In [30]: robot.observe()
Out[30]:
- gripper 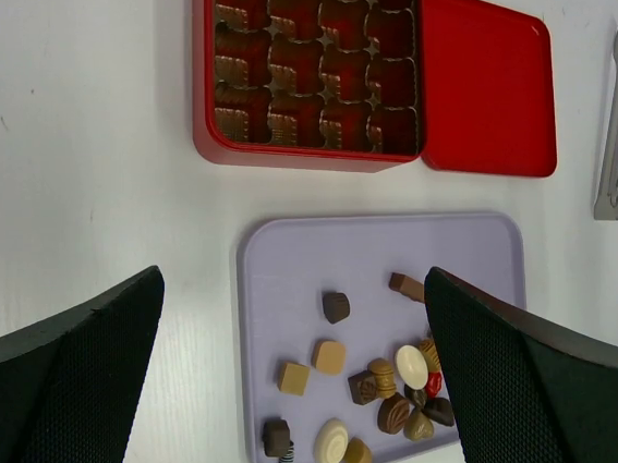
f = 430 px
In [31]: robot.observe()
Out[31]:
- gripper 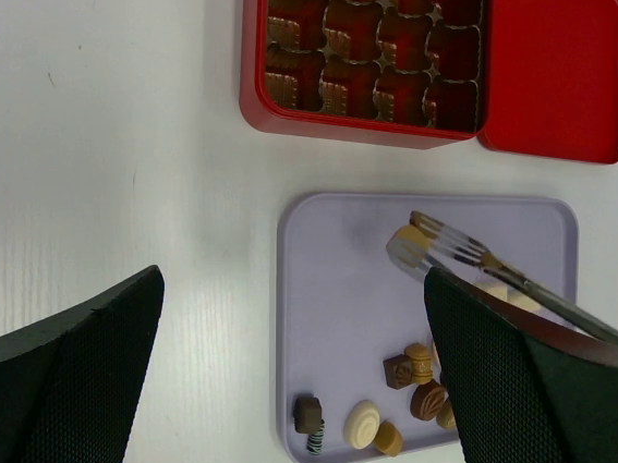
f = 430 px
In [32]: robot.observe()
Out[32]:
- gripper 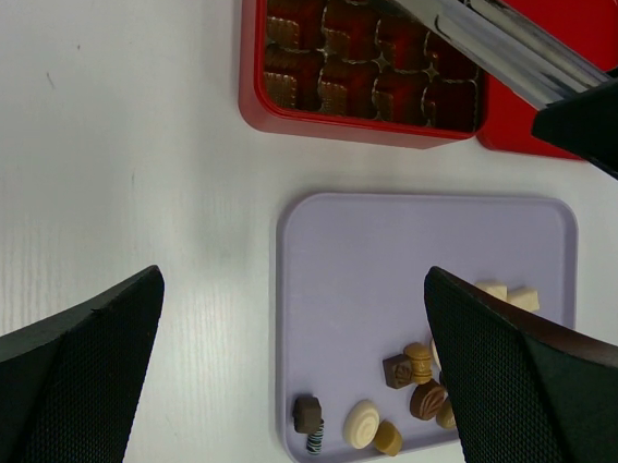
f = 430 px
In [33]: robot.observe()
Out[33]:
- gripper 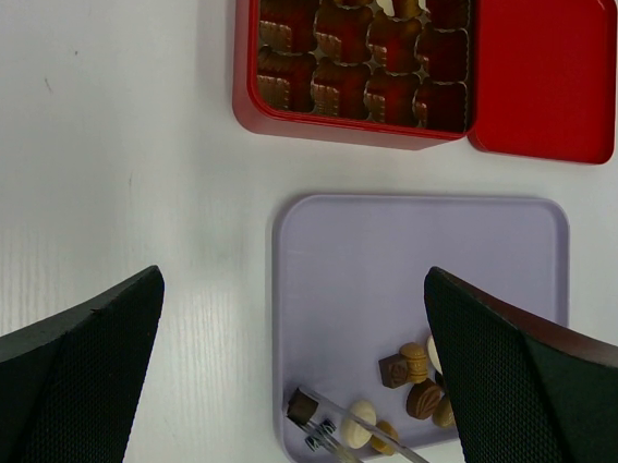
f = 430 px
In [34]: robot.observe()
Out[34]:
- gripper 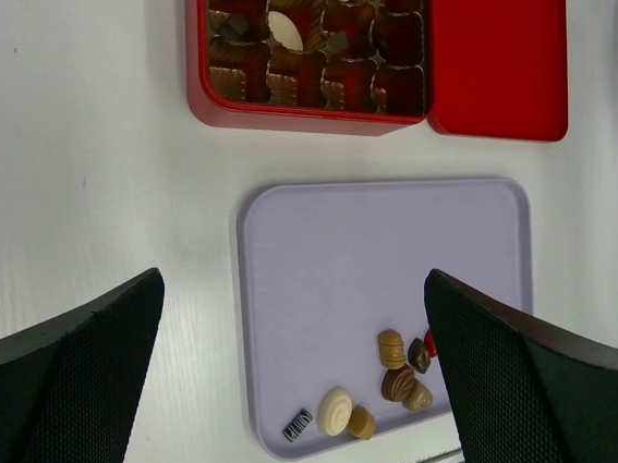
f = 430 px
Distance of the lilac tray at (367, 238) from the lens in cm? 37.7 centimeters
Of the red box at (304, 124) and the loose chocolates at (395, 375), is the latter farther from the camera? yes
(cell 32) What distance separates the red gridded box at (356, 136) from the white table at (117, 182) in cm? 17.7 centimeters
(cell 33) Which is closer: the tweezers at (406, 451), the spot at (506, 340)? the spot at (506, 340)
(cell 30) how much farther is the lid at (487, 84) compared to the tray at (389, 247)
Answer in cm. 6.1 centimeters
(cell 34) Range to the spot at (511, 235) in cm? 44.9 centimeters
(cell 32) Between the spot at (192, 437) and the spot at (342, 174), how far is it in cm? 23.2 centimeters
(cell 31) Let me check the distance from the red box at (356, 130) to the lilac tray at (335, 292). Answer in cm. 13.0 centimeters
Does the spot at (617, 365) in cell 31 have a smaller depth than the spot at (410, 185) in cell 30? yes
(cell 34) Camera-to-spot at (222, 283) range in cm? 32.7 centimeters
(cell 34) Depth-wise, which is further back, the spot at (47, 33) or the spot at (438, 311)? the spot at (47, 33)
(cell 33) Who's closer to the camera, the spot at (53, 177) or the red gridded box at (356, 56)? the spot at (53, 177)
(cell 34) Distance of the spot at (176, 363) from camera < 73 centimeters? yes
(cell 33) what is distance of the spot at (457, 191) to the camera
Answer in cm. 39.8 centimeters
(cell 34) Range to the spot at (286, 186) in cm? 33.8 centimeters
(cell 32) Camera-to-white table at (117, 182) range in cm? 29.2 centimeters
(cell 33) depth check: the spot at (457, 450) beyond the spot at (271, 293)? yes
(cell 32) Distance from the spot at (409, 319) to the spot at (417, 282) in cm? 3.3 centimeters
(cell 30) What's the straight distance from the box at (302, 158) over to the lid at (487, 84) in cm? 26.3 centimeters
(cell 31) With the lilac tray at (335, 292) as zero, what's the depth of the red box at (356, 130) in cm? -4.6 centimeters
